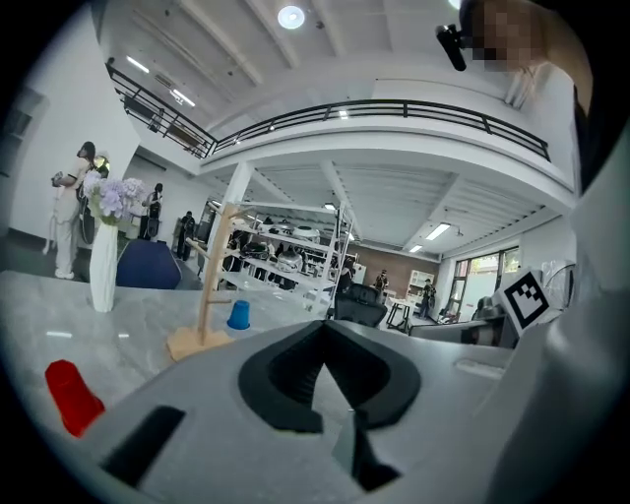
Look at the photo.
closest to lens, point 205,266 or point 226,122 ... Point 205,266
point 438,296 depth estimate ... 453 cm
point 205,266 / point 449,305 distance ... 725 cm
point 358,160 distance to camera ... 179 cm
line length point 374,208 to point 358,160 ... 196 cm
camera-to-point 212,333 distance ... 31 cm
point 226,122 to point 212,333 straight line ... 699 cm
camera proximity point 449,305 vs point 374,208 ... Point 374,208
